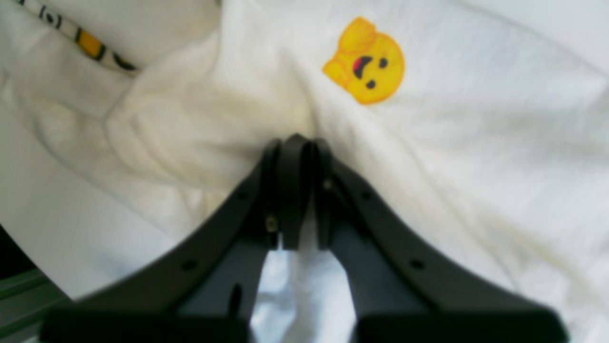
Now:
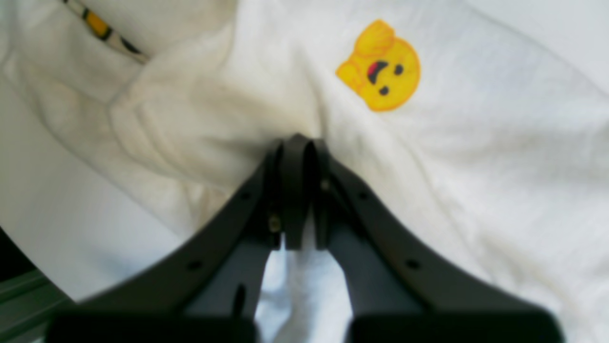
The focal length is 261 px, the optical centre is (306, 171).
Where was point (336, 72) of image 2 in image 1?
[322, 70]
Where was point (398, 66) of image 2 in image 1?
[383, 60]
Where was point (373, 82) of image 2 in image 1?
[359, 76]
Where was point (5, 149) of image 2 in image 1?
[6, 147]
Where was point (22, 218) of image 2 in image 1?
[20, 215]
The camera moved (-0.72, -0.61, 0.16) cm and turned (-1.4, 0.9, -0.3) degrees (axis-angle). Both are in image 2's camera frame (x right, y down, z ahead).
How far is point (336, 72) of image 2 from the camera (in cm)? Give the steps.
Match in image 1: (322, 70)
Lens distortion: small
Corrected for the turn = (322, 70) rotated by (1.4, -0.9, 0.3) degrees = (319, 63)
Parallax in x = 319 - 336 = -17 px
Pixels from centre = 319 - 306 = 13 px
Depth = (focal length * move right - pixels from centre * move ahead) / parallax = (261 * (-0.72) - 13 * 0.16) / (-17) = (-187.92 - 2.08) / (-17) = -190 / (-17) = 11.2 cm
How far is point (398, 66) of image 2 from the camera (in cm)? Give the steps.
Match in image 1: (383, 60)
Lens distortion: small
Corrected for the turn = (383, 60) rotated by (1.4, -0.9, 0.3) degrees = (380, 53)
Parallax in x = 380 - 398 = -18 px
Pixels from centre = 380 - 306 = 74 px
Depth = (focal length * move right - pixels from centre * move ahead) / parallax = (261 * (-0.72) - 74 * 0.16) / (-18) = (-187.92 - 11.84) / (-18) = -199.76 / (-18) = 11.1 cm
